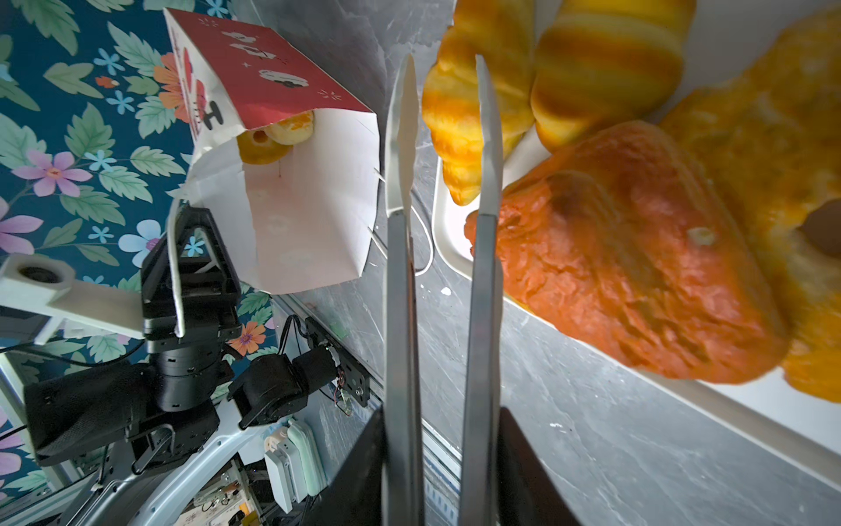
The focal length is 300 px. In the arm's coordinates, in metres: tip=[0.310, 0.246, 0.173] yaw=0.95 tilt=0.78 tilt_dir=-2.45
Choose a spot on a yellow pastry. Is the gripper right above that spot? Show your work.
Yellow pastry: pixel (757, 126)
Where the gripper would land: (547, 325)
Error right in the picture ≈ 0.058 m
Error up in the picture ≈ 0.086 m
Picture right, in the arm's axes = (cos(yaw), sin(yaw)) = (cos(0.95), sin(0.95)) = (0.582, 0.813)
Picture up, in the arm's axes = (-sin(yaw), cos(yaw)) = (-0.813, 0.582)
Move = error right × picture right + error up × picture up = 0.058 × (0.582, 0.813) + 0.086 × (-0.813, 0.582) = (-0.036, 0.097) m
Goal = tip + move = (0.310, 0.246) + (-0.036, 0.097) = (0.274, 0.343) m
Distance to move = √((-0.036)² + 0.097²) = 0.103 m
Lined up (within 0.02 m)? 0.103 ≥ 0.02, so no
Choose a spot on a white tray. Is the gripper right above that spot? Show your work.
White tray: pixel (728, 50)
Where the gripper would land: (547, 325)
Error right in the picture ≈ 0.043 m
Error up in the picture ≈ 0.120 m
Picture right, in the arm's axes = (cos(yaw), sin(yaw)) = (cos(0.95), sin(0.95)) = (0.582, 0.813)
Picture up, in the arm's axes = (-sin(yaw), cos(yaw)) = (-0.813, 0.582)
Move = error right × picture right + error up × picture up = 0.043 × (0.582, 0.813) + 0.120 × (-0.813, 0.582) = (-0.073, 0.105) m
Goal = tip + move = (0.310, 0.246) + (-0.073, 0.105) = (0.237, 0.351) m
Distance to move = √((-0.073)² + 0.105²) = 0.128 m
Lined up (within 0.02 m)? 0.128 ≥ 0.02, so no
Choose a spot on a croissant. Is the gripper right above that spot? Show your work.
Croissant: pixel (609, 55)
Where the gripper would land: (547, 325)
Error right in the picture ≈ 0.006 m
Error up in the picture ≈ 0.115 m
Picture right, in the arm's axes = (cos(yaw), sin(yaw)) = (cos(0.95), sin(0.95)) = (0.582, 0.813)
Picture up, in the arm's axes = (-sin(yaw), cos(yaw)) = (-0.813, 0.582)
Move = error right × picture right + error up × picture up = 0.006 × (0.582, 0.813) + 0.115 × (-0.813, 0.582) = (-0.090, 0.072) m
Goal = tip + move = (0.310, 0.246) + (-0.090, 0.072) = (0.220, 0.318) m
Distance to move = √((-0.090)² + 0.072²) = 0.115 m
Lined up (within 0.02 m)? 0.115 ≥ 0.02, so no
